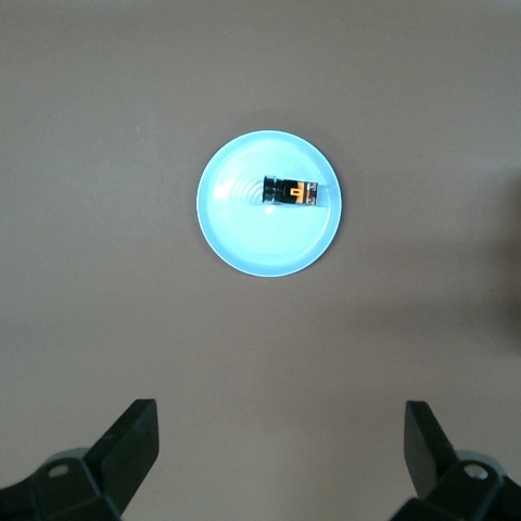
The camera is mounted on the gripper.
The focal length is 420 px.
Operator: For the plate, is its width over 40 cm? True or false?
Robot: False.
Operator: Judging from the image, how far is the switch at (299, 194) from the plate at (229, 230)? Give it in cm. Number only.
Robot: 10.8
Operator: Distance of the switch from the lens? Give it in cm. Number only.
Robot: 51.5
